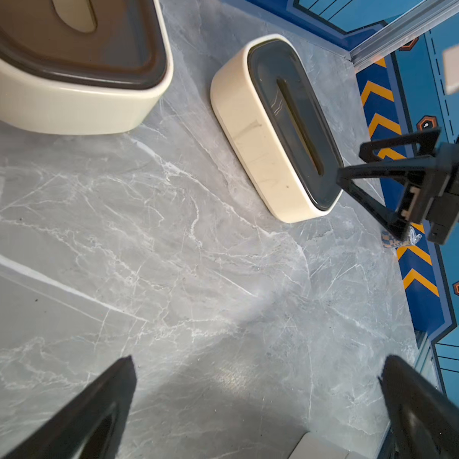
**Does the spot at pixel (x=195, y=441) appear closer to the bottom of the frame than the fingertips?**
yes

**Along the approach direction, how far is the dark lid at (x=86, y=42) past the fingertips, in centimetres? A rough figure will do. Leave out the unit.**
13

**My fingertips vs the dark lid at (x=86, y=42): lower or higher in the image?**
lower

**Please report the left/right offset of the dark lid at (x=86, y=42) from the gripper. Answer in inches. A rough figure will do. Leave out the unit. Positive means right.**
-4

